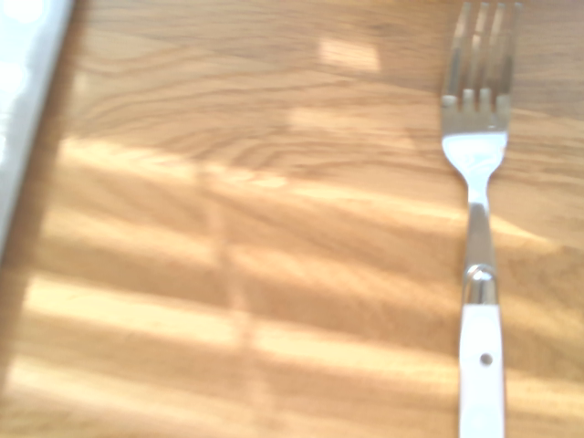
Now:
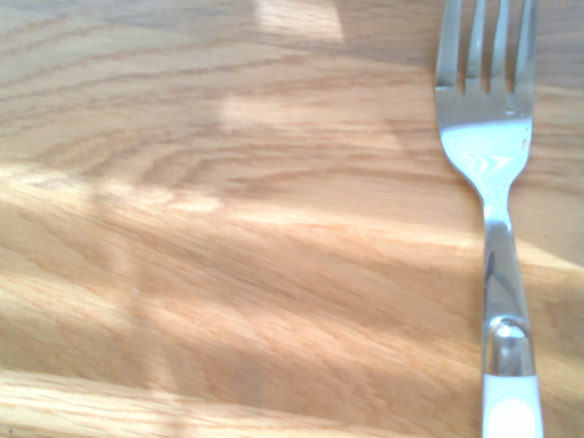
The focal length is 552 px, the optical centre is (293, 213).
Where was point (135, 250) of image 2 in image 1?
[225, 211]
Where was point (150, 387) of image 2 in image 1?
[230, 307]
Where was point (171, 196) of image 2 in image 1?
[252, 175]
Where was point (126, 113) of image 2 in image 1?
[223, 116]
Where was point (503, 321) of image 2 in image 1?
[477, 269]
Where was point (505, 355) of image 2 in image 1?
[478, 291]
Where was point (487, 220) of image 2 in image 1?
[470, 200]
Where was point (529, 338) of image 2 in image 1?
[495, 281]
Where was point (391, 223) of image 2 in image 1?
[405, 201]
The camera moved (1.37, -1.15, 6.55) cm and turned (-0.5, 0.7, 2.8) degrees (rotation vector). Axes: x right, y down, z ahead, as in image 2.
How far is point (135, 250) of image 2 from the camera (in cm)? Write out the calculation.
Match in image 1: (225, 211)
Lens distortion: small
With the camera's turn undone = (225, 211) rotated by (0.5, -0.7, -2.8) degrees = (218, 210)
Parallax in x = 218 - 135 = 83 px
Pixels from centre = 218 - 293 = -75 px
Depth = (focal length × move right - pixels from centre × move ahead) / parallax = (552 × 1.37 - (-75) × 6.55) / 83 = (756.24 - (-491.25)) / 83 = 1247.49 / 83 = 15.0 cm
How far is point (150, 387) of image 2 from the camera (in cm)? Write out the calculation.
Match in image 1: (230, 307)
Lens distortion: small
With the camera's turn undone = (230, 307) rotated by (0.5, -0.7, -2.8) degrees = (228, 305)
Parallax in y = 305 - 387 = -82 px
Pixels from centre = 305 - 213 = 92 px
Depth = (focal length × move down - pixels from centre × move ahead) / parallax = (552 × (-1.15) - 92 × 6.55) / (-82) = (-634.8 - 602.6) / (-82) = -1237.4 / (-82) = 15.1 cm
